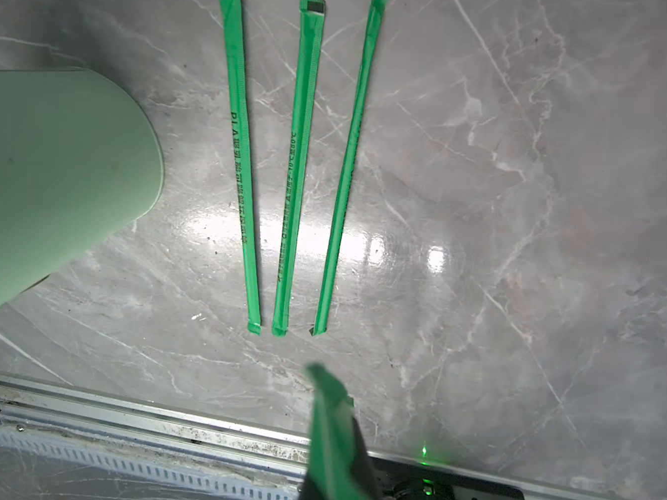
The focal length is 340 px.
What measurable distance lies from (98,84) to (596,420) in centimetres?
45.1

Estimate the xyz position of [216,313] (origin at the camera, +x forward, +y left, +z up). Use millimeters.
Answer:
(300, 104, -52)

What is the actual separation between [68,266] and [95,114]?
6.61 inches

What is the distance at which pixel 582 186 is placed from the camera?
0.213 m

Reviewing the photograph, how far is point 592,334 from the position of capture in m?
0.257

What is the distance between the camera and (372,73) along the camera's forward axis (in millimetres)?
202

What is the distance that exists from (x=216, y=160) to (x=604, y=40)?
0.240m

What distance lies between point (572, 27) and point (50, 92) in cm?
28.5

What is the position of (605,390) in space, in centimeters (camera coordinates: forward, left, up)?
(27.8, -22.2, -10.7)

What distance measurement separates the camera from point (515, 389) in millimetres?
290

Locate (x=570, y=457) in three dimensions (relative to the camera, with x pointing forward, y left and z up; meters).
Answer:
(0.315, -0.219, -0.179)

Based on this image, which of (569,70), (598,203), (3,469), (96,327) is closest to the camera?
(569,70)

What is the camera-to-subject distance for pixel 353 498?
0.067 m

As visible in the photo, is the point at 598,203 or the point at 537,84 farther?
the point at 598,203

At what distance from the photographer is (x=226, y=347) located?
1.037 feet

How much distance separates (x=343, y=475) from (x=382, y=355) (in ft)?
0.751

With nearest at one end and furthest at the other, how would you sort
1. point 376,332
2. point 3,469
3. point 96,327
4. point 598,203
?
point 598,203 → point 376,332 → point 96,327 → point 3,469

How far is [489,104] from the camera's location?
0.658 ft

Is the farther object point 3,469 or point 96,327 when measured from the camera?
point 3,469

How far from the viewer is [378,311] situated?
0.903ft

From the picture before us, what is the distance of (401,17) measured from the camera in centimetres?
18.8

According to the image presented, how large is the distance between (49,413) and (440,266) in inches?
18.88

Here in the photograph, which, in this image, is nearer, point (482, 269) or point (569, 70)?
point (569, 70)
